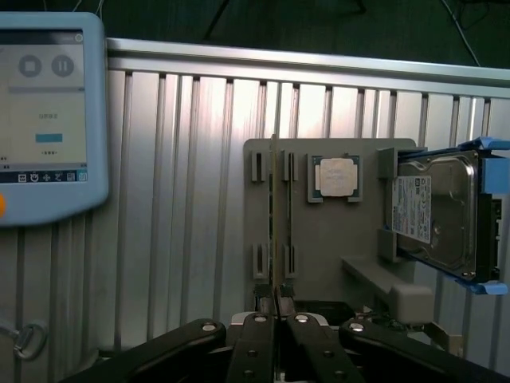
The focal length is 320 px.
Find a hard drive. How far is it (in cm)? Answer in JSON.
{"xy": [443, 217], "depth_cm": 26.3}
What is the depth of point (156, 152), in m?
0.374
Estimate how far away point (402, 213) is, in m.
0.332
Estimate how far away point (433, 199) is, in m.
0.277
